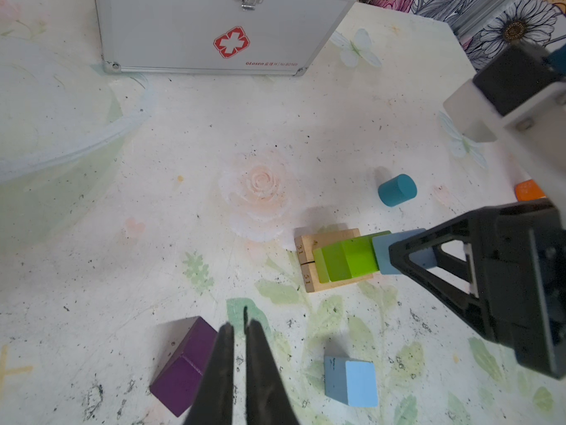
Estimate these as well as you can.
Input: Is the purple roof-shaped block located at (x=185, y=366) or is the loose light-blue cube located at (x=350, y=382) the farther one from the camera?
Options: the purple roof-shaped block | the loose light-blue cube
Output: the loose light-blue cube
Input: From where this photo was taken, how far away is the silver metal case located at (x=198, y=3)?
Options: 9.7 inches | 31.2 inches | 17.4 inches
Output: 9.7 inches
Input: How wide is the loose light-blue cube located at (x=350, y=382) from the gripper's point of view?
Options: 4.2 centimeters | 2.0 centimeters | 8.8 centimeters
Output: 4.2 centimeters
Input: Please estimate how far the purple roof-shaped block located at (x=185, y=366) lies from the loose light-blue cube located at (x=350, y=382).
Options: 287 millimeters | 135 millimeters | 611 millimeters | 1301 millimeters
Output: 135 millimeters
